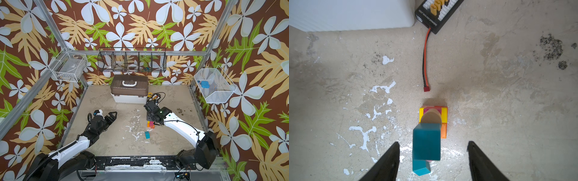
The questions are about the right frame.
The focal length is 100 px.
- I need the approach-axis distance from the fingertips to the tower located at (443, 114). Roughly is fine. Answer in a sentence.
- I'd say 106 mm.
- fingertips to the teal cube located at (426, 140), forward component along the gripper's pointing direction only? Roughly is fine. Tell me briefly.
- Something like 11 mm.
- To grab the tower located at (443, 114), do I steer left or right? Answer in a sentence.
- The answer is right.
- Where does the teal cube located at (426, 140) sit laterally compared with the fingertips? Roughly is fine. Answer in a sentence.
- It's 6 mm to the left.
